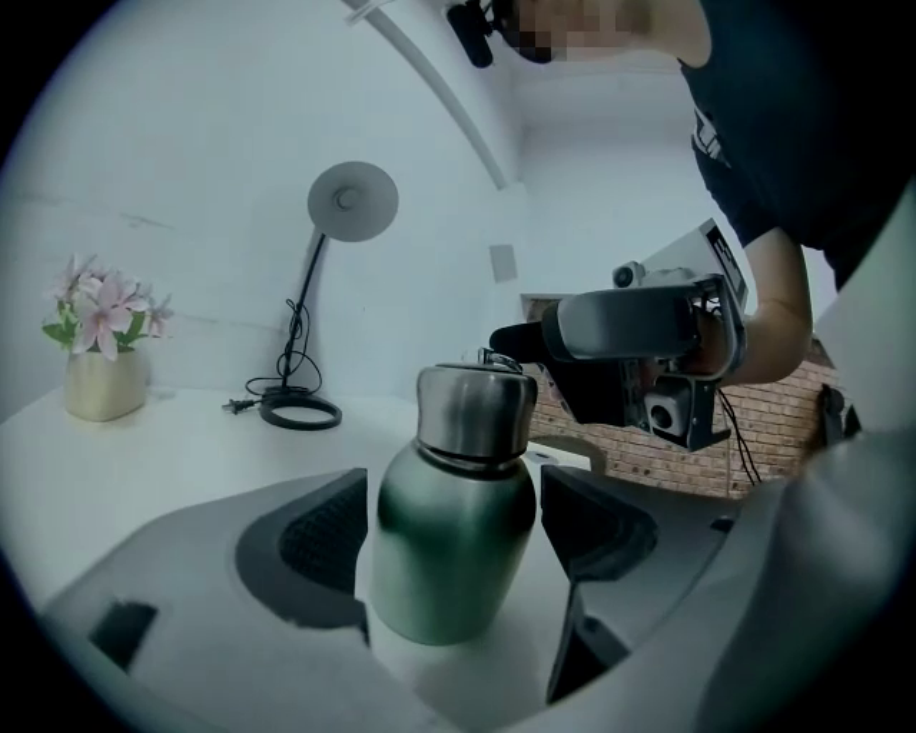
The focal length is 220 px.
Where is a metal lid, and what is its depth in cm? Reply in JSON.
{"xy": [475, 408], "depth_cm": 8.2}
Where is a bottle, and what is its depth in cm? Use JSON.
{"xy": [455, 494], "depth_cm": 7.8}
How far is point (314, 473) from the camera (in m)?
0.19
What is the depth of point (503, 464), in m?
0.09
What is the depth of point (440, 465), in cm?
8.5
